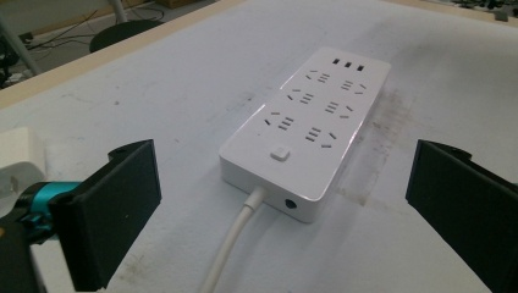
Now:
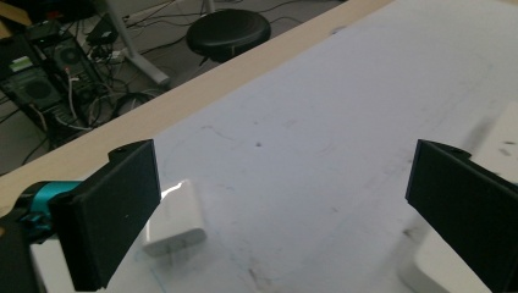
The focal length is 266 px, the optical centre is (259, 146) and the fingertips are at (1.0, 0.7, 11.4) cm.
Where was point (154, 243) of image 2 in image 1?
out of view
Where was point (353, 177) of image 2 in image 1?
[198, 116]
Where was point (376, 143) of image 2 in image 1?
[224, 90]
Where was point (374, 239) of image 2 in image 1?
[206, 156]
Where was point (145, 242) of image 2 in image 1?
out of view
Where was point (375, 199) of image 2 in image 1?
[213, 128]
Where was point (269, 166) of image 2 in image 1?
[123, 117]
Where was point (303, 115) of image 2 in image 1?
[164, 77]
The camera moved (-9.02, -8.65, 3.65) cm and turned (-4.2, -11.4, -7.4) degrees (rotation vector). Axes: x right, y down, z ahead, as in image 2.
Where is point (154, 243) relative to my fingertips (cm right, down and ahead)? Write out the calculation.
Match in image 1: out of view, so can't triangulate
Estimated depth ≈ 19.6 cm
Right of the camera = (x - centre x) · depth / focal length = (154 - 259) · 19.6 / 266 = -7.7 cm
Down from the camera = (y - centre y) · depth / focal length = (243 - 146) · 19.6 / 266 = 7.1 cm
From the fingertips = (right, down, depth) - fingertips = (-7.7, 7.1, 19.6) - (1.0, 0.7, 11.4) = (-8.7, 6.4, 8.2) cm
Is that point where the fingertips would close? no
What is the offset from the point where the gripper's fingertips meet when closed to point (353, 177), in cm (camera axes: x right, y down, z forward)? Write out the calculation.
Match in image 1: (198, 116)
Lens distortion: small
Corrected for the turn = (198, 116) rotated by (4.2, 11.4, 7.4) degrees = (257, 93)
Disparity in x = 257 - 353 = -96 px
Pixels from centre = 257 - 259 = -2 px
Depth = (focal length · move right - pixels from centre · move ahead) / disparity = (266 · (-9.02) - (-2) · 3.65) / (-96) = (-2399.32 - (-7.3)) / (-96) = -2392.02 / (-96) = 24.9 cm
Right of the camera = (x - centre x) · depth / focal length = (353 - 259) · 24.9 / 266 = 8.8 cm
Down from the camera = (y - centre y) · depth / focal length = (177 - 146) · 24.9 / 266 = 2.9 cm
From the fingertips = (right, down, depth) - fingertips = (8.8, 2.9, 24.9) - (1.0, 0.7, 11.4) = (7.8, 2.2, 13.5) cm
Is that point where the fingertips would close? no
